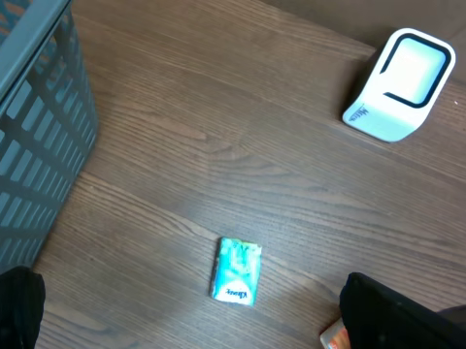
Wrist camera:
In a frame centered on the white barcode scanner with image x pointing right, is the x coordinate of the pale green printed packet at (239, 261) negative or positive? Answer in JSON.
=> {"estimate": "negative"}
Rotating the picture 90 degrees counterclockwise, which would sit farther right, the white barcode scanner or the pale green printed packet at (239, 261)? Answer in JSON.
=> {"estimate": "the pale green printed packet"}
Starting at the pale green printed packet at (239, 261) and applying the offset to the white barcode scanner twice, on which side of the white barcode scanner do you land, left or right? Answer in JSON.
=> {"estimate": "right"}
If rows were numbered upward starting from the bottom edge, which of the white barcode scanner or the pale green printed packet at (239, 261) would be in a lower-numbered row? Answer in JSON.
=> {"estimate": "the pale green printed packet"}
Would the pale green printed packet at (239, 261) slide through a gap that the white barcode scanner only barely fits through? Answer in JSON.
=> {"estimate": "yes"}
